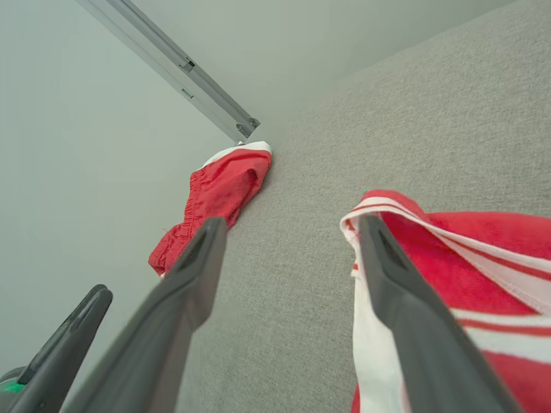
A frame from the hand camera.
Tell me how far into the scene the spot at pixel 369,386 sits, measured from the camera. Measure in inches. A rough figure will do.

The depth is 7 in.

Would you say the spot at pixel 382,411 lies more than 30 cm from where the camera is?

No

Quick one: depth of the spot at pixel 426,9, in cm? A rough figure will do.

Somewhere near 62 cm.

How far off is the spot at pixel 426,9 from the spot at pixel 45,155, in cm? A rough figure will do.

The distance is about 86 cm.

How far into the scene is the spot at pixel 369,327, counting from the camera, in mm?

Its depth is about 181 mm.

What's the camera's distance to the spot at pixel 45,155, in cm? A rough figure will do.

Approximately 75 cm.

